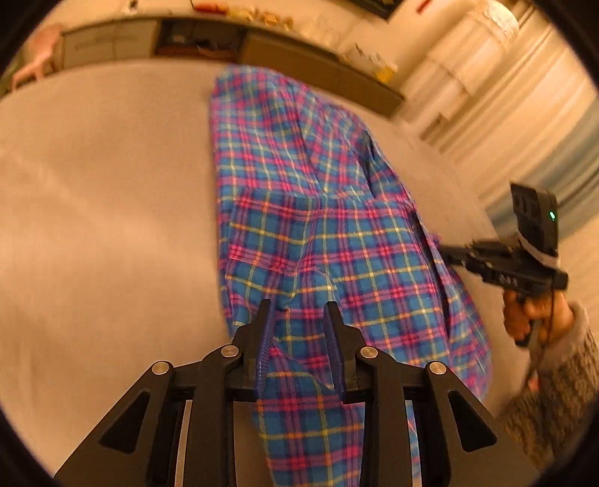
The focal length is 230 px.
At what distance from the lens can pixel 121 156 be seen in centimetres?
16.7

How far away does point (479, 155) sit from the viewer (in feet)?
4.406

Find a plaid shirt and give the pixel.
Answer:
(318, 206)

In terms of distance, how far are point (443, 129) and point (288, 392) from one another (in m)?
2.267

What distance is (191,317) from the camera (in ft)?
0.423

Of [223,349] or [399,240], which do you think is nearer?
[223,349]

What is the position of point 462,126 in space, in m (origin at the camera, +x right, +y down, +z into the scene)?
(1.424, -1.038, 1.394)

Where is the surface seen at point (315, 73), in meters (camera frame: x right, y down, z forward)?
(0.115, -1.088, 1.145)

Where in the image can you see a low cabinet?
(112, 45)

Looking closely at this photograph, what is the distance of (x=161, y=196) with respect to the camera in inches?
6.43

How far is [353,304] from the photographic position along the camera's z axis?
0.160m

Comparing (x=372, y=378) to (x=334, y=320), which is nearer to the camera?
(x=372, y=378)

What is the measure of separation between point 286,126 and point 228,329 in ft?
0.718

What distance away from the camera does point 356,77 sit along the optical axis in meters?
1.214

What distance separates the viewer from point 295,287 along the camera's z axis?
15.3 cm

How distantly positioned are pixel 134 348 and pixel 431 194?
44.2 cm

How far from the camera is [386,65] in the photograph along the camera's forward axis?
130.6 centimetres

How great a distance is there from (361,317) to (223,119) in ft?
0.810
